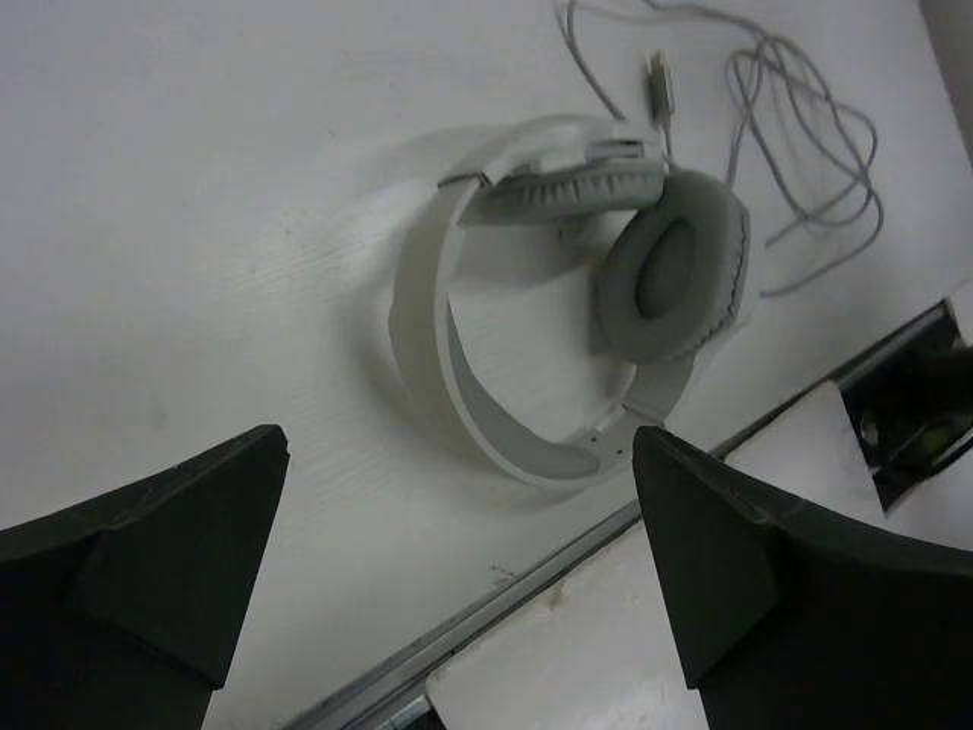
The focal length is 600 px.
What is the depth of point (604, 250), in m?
0.399
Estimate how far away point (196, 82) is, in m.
0.294
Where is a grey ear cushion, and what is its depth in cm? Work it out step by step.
Location: (654, 326)
Edge pixels: (627, 359), (729, 192)
Apparent size = √((729 − 627)² + (359 − 192)²) = 196 px
Physical size ≈ 11.0 cm
Depth = focal length × physical size ÷ apparent size = 600 × 11.0 ÷ 196 = 33.7 cm
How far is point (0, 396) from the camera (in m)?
0.248
